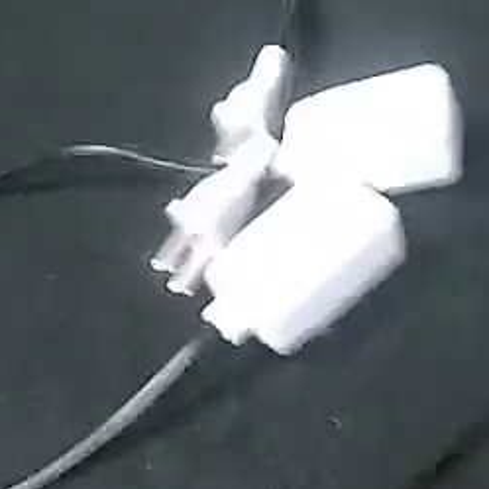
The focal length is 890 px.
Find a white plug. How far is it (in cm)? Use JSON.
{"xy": [309, 258], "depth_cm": 25.2}
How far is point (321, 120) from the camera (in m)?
0.286
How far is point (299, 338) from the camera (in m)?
0.247
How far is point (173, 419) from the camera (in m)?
0.256
